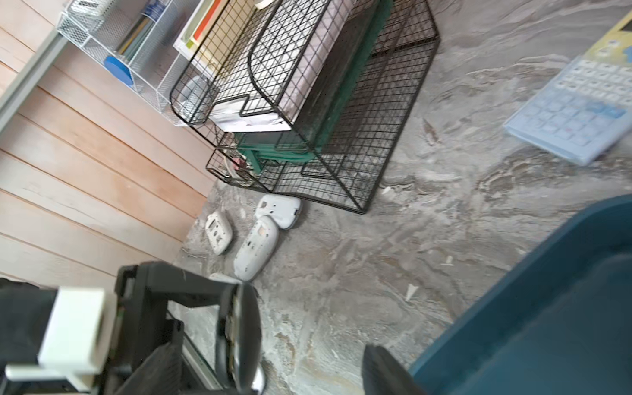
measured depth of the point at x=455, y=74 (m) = 0.440
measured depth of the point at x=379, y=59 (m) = 0.557
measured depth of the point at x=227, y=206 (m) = 0.647
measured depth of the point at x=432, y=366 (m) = 0.247
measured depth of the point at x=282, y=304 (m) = 0.430
